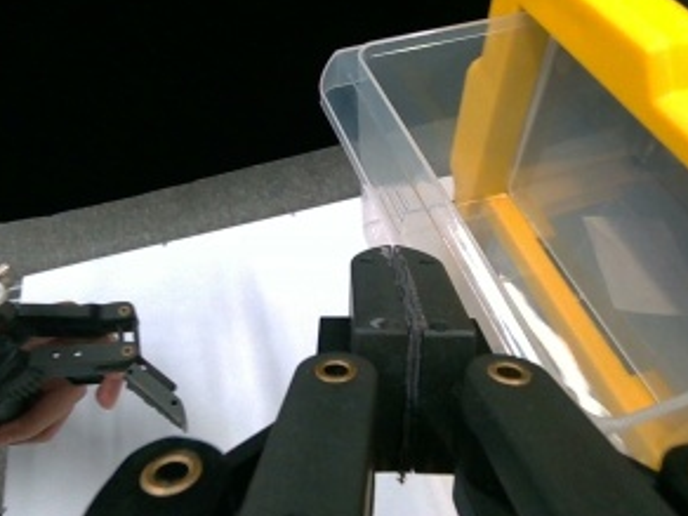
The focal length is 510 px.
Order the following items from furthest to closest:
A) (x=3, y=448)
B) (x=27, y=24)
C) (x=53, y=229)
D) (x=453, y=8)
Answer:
(x=53, y=229) → (x=453, y=8) → (x=27, y=24) → (x=3, y=448)

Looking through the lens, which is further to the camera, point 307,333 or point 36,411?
point 307,333

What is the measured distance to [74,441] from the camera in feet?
1.221

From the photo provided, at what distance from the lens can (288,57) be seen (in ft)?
3.264

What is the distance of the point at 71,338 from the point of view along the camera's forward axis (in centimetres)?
26.1

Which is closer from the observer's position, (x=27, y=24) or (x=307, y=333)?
(x=307, y=333)

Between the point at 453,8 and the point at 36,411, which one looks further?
the point at 453,8

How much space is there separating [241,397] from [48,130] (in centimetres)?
88.2

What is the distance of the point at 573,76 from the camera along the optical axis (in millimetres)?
163

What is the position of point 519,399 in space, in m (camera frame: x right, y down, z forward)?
(0.023, 0.019, 0.068)

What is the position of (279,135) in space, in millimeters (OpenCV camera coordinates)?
(-148, -281, 1168)

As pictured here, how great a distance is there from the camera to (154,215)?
125.8 centimetres

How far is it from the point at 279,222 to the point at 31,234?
40.30 inches

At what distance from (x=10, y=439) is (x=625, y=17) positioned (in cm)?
33.2

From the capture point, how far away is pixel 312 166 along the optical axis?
134.8 centimetres

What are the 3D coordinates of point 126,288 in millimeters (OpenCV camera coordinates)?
(-190, 27, 446)

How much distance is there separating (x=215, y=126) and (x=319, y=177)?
331 millimetres

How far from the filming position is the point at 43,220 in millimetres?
1244

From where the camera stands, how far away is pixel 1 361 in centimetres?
23.3

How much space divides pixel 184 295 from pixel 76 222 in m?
0.966

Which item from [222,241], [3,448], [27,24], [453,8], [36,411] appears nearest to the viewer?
[36,411]

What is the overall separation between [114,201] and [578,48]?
4.155 ft

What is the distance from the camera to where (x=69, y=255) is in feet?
3.965
